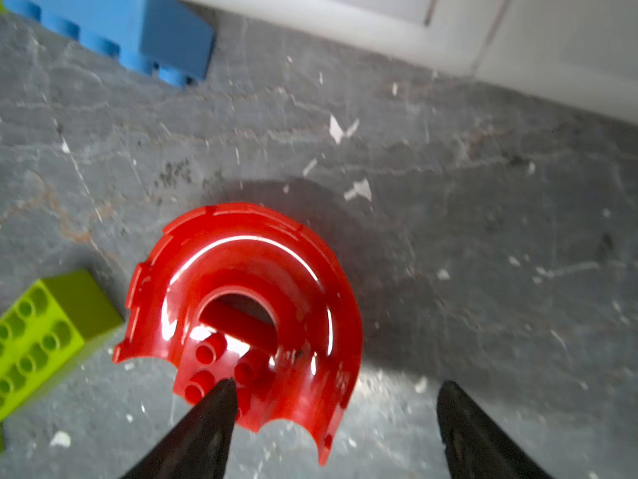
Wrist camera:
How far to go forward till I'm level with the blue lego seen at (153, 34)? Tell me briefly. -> Looks like 0.045 m.
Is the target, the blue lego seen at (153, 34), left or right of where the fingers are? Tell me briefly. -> Confirmed: left.
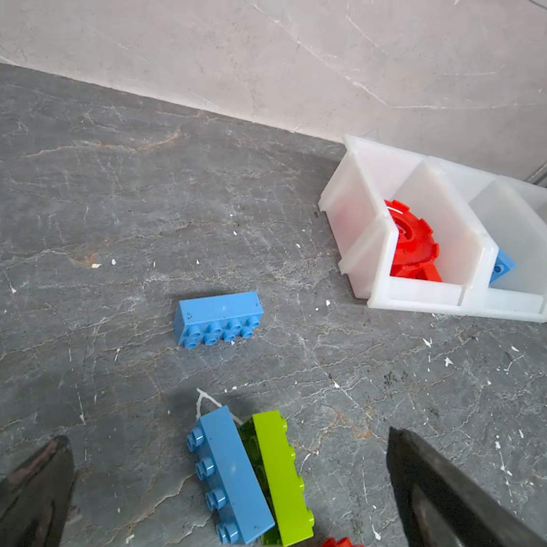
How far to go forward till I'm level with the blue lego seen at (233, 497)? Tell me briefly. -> Looks like 0.045 m.
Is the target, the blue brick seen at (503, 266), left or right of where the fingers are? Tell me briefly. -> Confirmed: right.
